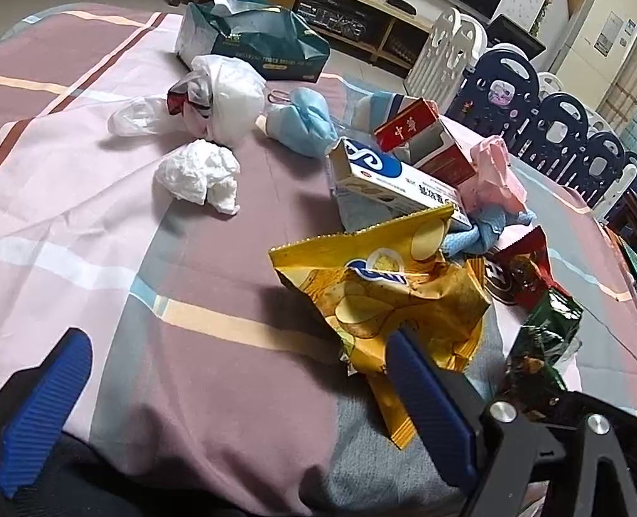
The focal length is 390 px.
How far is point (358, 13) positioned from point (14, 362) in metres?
2.418

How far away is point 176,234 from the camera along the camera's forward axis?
22.7 cm

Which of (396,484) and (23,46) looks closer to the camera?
(396,484)

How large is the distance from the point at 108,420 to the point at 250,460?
6.7 centimetres

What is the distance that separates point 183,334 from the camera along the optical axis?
0.189 metres

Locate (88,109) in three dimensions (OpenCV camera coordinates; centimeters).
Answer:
(-18.1, -12.0, 25.3)

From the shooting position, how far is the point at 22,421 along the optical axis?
0.059 meters

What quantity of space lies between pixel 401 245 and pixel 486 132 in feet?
5.412

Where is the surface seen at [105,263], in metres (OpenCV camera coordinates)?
(-0.114, 0.004, 0.186)

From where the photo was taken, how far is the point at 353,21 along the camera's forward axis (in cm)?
200.7

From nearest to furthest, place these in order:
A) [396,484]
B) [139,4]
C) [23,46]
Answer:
[396,484] → [23,46] → [139,4]

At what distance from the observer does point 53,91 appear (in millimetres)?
264

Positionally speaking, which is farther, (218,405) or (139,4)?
(139,4)

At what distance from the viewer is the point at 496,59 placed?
4.374ft

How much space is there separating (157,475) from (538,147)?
195.4 centimetres

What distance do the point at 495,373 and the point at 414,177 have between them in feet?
0.542

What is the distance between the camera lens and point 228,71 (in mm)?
253

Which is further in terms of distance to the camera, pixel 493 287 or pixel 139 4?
pixel 139 4

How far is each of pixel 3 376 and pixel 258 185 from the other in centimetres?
22.0

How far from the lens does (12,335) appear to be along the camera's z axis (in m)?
0.136

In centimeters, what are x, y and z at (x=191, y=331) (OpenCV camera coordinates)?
(-6.5, 3.9, 19.3)

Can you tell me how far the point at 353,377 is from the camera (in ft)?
0.708

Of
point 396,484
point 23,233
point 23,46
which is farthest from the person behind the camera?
point 23,46
